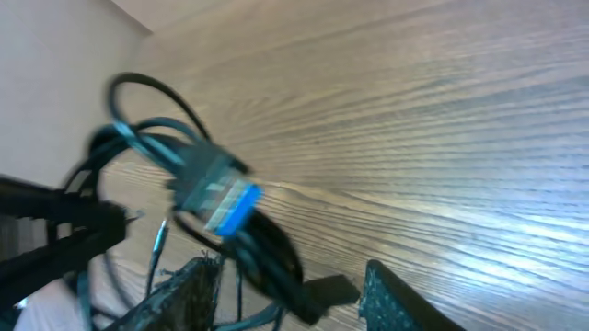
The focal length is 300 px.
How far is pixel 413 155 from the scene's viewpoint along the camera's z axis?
0.27m

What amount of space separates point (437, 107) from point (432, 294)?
0.530 ft

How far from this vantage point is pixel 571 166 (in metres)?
0.20

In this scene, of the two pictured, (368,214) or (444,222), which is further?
(368,214)

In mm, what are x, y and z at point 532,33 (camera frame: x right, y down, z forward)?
(200, -109, 247)

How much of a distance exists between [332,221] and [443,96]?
0.16 meters

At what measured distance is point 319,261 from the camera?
0.29 meters

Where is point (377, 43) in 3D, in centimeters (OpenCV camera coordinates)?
(9.8, -13.8, 34.1)

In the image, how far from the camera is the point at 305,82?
15.35 inches

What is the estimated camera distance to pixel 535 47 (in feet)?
0.79

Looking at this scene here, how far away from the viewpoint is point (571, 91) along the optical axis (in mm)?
217

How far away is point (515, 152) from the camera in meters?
0.23

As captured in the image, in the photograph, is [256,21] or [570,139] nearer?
[570,139]

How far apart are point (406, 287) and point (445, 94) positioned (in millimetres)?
248

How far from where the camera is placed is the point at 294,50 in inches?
16.80

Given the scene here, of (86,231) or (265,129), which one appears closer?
(86,231)

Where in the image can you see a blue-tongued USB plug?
(219, 195)

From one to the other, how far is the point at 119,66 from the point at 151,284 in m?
0.68
